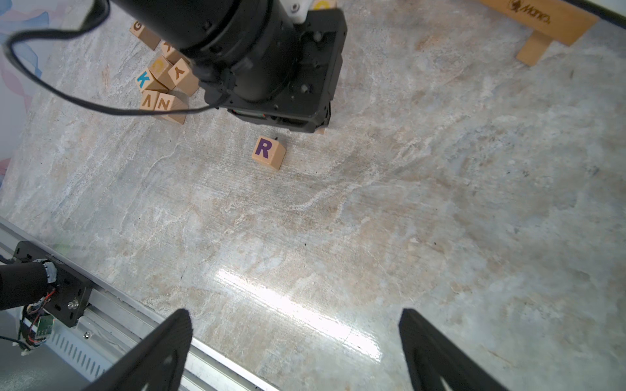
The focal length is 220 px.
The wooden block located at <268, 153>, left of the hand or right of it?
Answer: left
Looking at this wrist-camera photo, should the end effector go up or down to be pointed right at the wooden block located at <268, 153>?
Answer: up
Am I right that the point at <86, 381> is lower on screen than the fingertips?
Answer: yes
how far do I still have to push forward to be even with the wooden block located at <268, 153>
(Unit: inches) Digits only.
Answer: 7.8
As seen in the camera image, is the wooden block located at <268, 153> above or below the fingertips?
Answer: above
